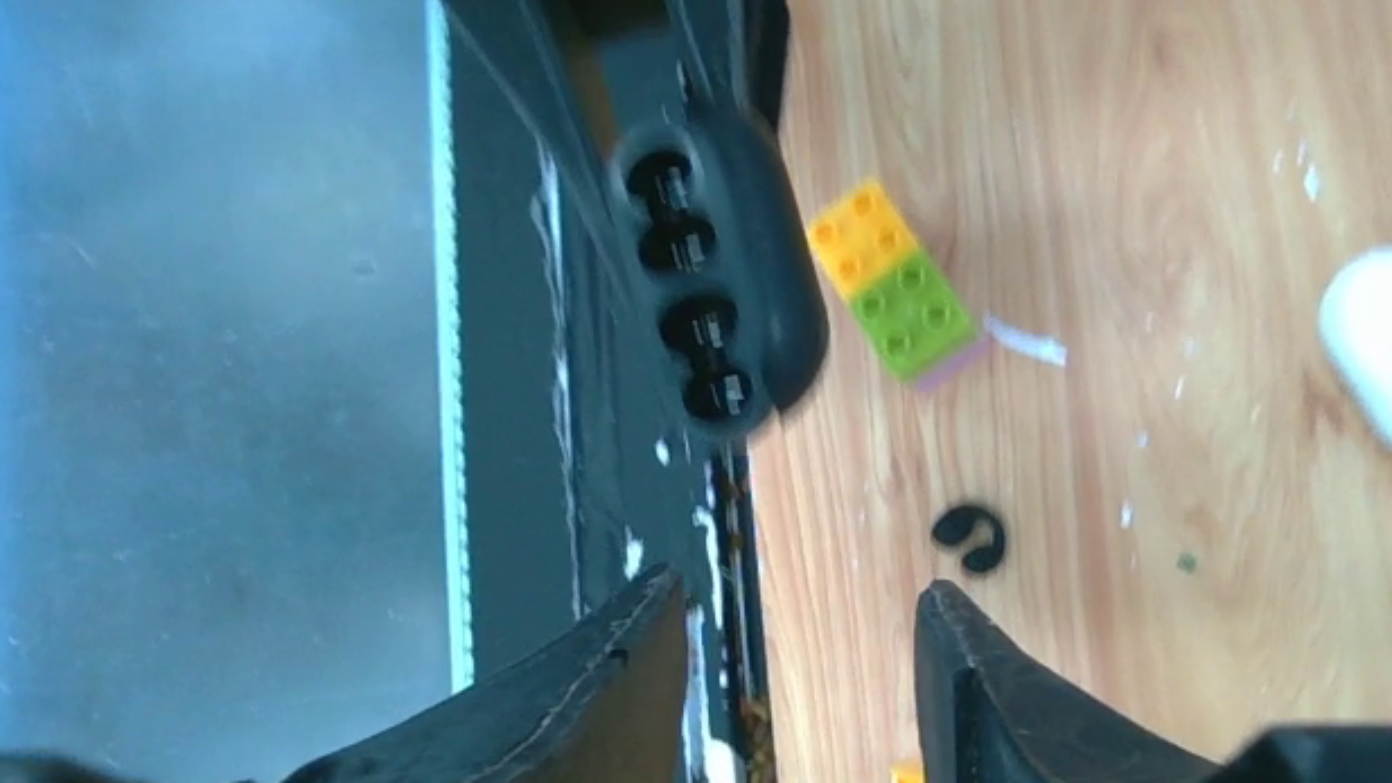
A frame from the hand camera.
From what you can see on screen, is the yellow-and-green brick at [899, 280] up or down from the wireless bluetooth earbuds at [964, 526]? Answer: up
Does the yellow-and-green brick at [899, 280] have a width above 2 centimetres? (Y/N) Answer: Y
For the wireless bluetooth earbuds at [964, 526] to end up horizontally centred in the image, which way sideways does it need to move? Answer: left
